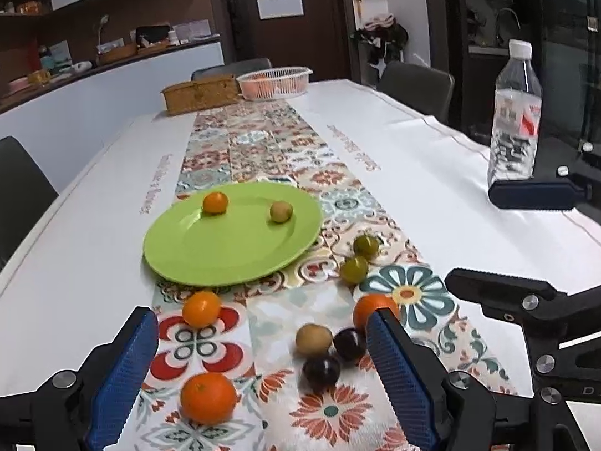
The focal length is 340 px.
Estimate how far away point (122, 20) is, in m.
1.90
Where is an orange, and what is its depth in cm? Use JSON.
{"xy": [209, 398], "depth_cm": 21.0}
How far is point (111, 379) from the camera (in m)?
0.08
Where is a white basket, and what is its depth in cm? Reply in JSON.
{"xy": [283, 82], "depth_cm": 105.6}
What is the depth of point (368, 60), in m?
2.16
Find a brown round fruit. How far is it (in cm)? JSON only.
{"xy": [314, 340], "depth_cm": 24.8}
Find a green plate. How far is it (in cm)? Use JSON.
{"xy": [190, 247], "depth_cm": 41.2}
